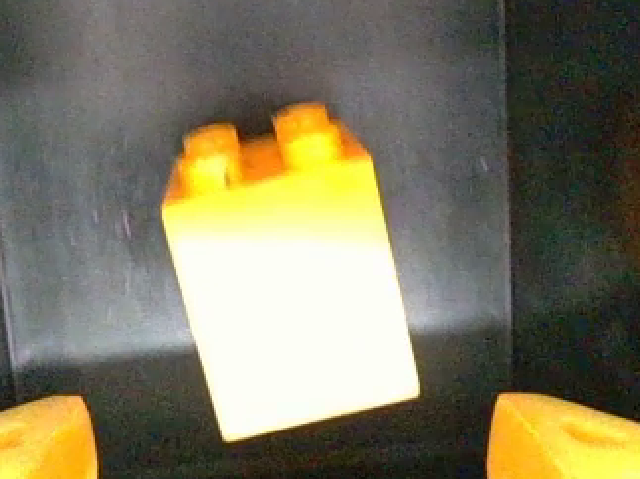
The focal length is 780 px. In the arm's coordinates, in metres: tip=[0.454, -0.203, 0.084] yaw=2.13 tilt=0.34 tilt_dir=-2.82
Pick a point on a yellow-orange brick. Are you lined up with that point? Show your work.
Yellow-orange brick: pixel (288, 278)
Spot straight below the gripper: (278, 366)
Gap right in the image ~ 0.001 m
Gap up in the image ~ 0.013 m
Image right, in the arm's axes = (cos(yaw), sin(yaw)) = (cos(2.13), sin(2.13)) = (-0.531, 0.848)
Image up, in the arm's axes = (-sin(yaw), cos(yaw)) = (-0.848, -0.531)
Move = gap right * image right + gap up * image up = 0.001 * (-0.531, 0.848) + 0.013 * (-0.848, -0.531) = (-0.012, -0.006) m
Goal = tip + move = (0.454, -0.203) + (-0.012, -0.006) = (0.442, -0.209) m
Length of the move = sqrt((-0.012)**2 + (-0.006)**2) = 0.013 m
Lined up (within 0.02 m)? 0.013 < 0.02, so yes
